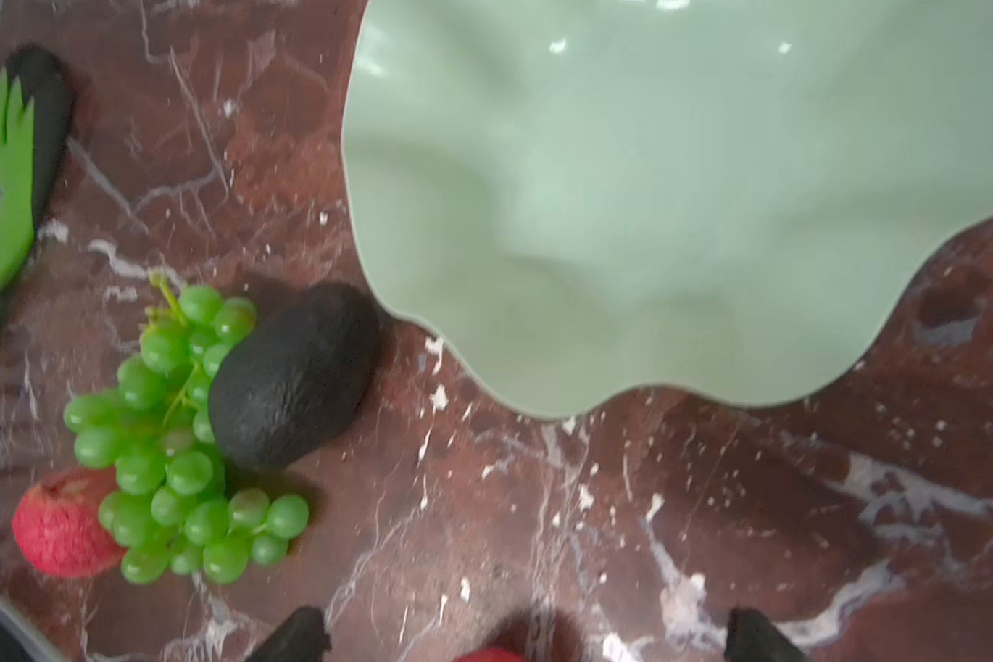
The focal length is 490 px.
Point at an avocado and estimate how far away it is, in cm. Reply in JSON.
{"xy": [293, 378], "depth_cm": 21.0}
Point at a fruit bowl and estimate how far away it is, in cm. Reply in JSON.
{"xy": [679, 125], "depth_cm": 20.8}
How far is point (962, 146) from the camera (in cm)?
13.0
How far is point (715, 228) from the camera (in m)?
0.197
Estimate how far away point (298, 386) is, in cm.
21.1
